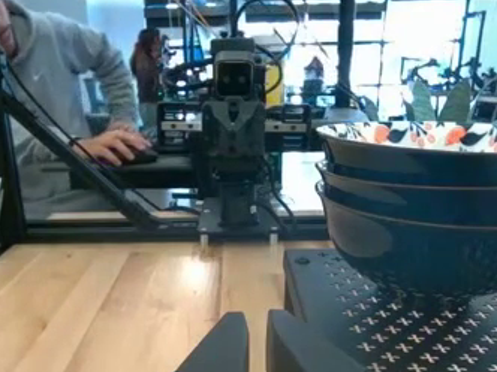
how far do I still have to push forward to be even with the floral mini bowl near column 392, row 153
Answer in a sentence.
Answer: The approach-axis offset between the TCP and the floral mini bowl near column 392, row 153 is 11 cm.
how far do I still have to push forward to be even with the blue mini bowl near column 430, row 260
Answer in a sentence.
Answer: The approach-axis offset between the TCP and the blue mini bowl near column 430, row 260 is 10 cm.
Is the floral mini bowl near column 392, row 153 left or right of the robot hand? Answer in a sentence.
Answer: To bring the tool in line with the floral mini bowl near column 392, row 153, nudge it right.
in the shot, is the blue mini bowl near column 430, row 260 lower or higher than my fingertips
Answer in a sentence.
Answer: In the shot, the blue mini bowl near column 430, row 260 appears higher than the fingertips.
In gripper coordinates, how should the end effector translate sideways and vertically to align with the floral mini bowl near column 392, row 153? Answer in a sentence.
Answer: To center the floral mini bowl near column 392, row 153 on the tool axis, the gripper moves 7 cm right and 2 cm up.
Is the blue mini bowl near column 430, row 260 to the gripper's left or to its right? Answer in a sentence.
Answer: The side of the gripper that the blue mini bowl near column 430, row 260 is on is the right.
